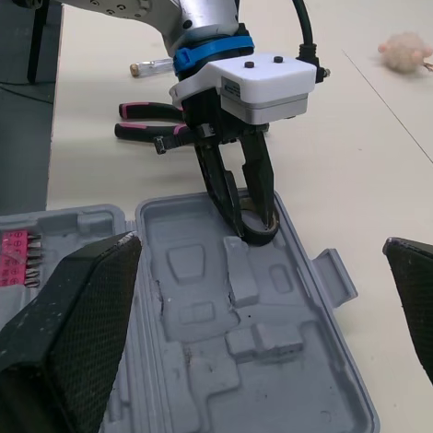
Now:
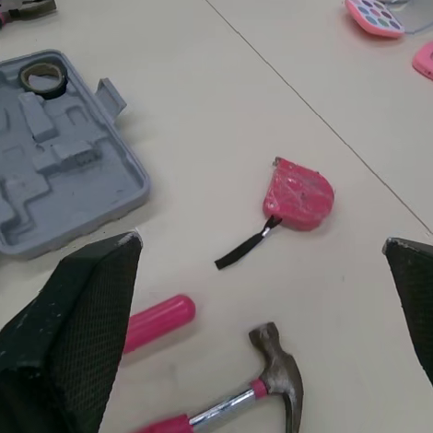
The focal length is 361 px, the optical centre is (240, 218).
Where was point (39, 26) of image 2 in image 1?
hidden
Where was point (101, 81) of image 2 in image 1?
[328, 251]
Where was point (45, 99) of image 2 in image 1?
[249, 247]
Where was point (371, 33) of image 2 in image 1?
out of view
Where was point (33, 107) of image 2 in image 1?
[239, 259]
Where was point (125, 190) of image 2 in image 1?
[333, 415]
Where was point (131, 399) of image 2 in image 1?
out of view
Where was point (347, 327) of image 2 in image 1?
out of view
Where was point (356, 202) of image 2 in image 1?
out of view
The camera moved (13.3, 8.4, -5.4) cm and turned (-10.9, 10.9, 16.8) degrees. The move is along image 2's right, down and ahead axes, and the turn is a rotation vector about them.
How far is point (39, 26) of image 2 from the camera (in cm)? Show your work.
Match in image 1: hidden, so can't triangulate
Depth ≈ 39.7 cm
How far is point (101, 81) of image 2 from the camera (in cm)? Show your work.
Match in image 1: (328, 251)
Lens distortion: small
Corrected for the turn = (328, 251) rotated by (10.9, -10.9, -16.8) degrees = (254, 167)
Disparity in x = 254 − 101 = 153 px
Pixels from centre = 254 − 240 = 14 px
Depth = (focal length × move right − pixels from centre × move ahead) ÷ disparity = (361 × 13.3 − 14 × (-5.4)) ÷ 153 = (4801.3 − (-75.6)) ÷ 153 = 4876.9 ÷ 153 = 31.9 cm
